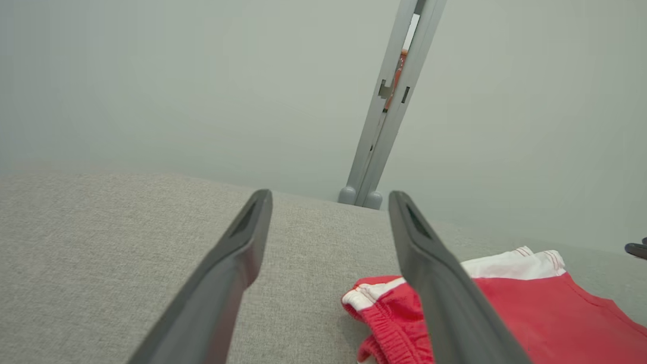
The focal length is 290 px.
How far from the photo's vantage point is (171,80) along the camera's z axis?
1.953 ft

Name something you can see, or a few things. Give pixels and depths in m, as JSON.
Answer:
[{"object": "garment", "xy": [563, 336], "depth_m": 0.257}]

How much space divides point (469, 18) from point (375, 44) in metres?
0.186

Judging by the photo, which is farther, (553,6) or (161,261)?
(553,6)

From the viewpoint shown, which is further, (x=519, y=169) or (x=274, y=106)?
(x=519, y=169)

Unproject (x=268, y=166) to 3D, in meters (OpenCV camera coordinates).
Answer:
(-0.130, -0.038, 0.696)

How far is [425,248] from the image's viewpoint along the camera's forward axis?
8.0 centimetres

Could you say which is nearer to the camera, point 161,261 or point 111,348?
point 111,348

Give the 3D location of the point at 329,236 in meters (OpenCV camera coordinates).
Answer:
(0.007, 0.060, 0.326)

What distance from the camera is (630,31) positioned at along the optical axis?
0.575m

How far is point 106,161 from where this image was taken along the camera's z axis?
2.205 ft

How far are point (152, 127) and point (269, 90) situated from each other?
0.281m

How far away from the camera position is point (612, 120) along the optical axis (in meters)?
0.668

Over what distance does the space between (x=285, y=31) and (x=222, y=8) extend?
0.406ft

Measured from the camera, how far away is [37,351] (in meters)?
0.163

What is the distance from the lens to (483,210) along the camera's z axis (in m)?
0.777

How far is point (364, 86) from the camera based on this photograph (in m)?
0.615

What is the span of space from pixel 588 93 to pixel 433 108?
35.4cm
